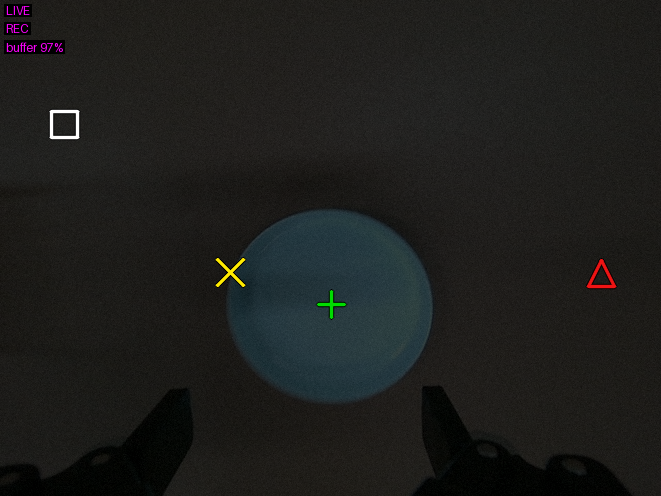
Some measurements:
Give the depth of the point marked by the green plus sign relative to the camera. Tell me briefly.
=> 38.1 cm.
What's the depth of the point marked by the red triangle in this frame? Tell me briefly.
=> 35.8 cm.
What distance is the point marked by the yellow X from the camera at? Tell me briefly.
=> It's roughly 38.0 cm from the lens.
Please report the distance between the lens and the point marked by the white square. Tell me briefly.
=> I'd say 35.6 cm.
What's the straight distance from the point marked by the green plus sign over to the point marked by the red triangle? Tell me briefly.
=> Straight line: 24.8 cm.
